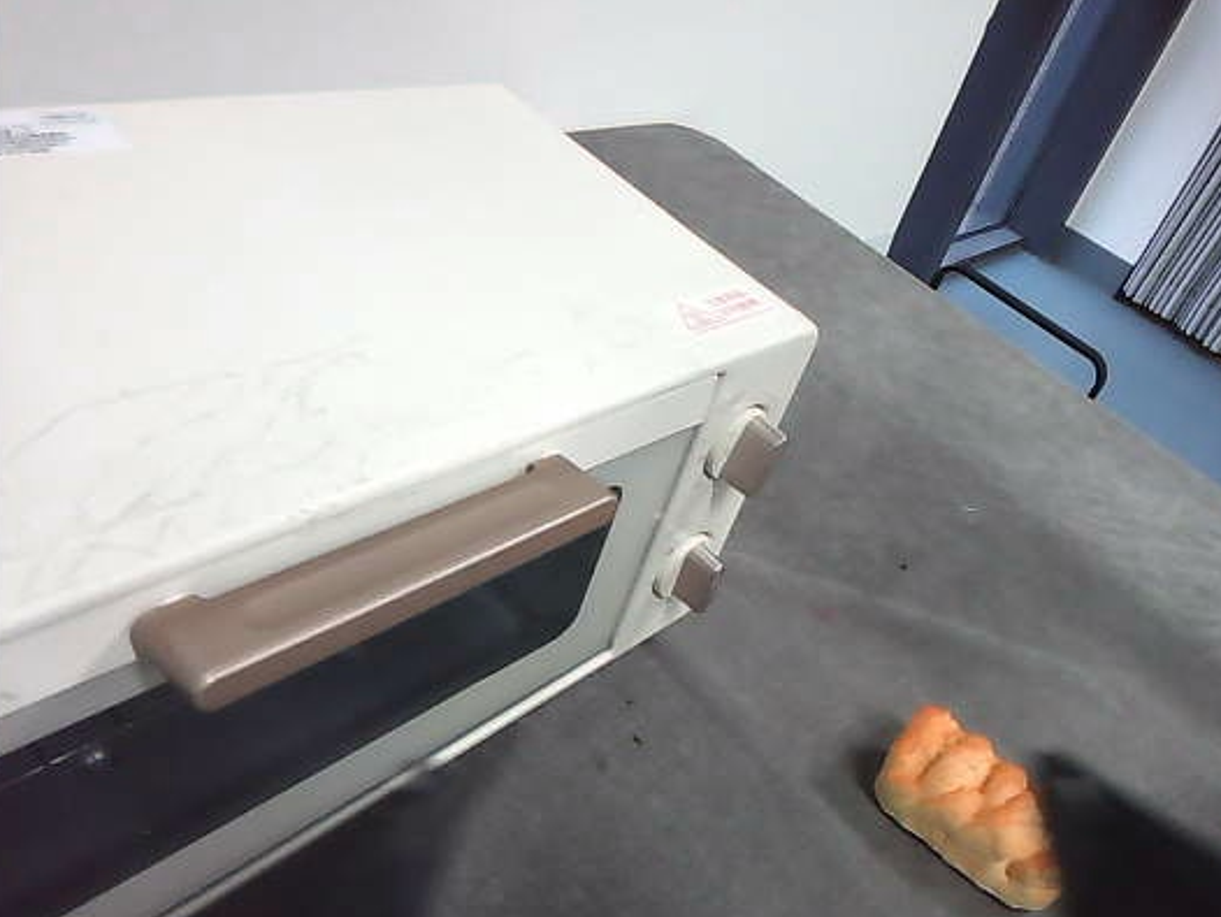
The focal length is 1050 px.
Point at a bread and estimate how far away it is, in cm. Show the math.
Location: (973, 804)
Opposite edges: (942, 860), (1018, 764)
Size in pixels = sqrt((1018 - 942)**2 + (860 - 764)**2) = 122 px
Physical size ~ 6.0 cm
Depth = focal length * physical size / size in pixels = 1050 * 6.0 / 122 = 51.6 cm
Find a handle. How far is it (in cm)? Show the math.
Location: (367, 586)
Opposite edges: (156, 672), (599, 481)
Size in pixels = sqrt((599 - 156)**2 + (672 - 481)**2) = 482 px
Physical size ~ 13.3 cm
Depth = focal length * physical size / size in pixels = 1050 * 13.3 / 482 = 29.0 cm
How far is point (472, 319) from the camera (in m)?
0.35
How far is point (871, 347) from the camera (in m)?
0.89
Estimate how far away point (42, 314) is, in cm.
28.1
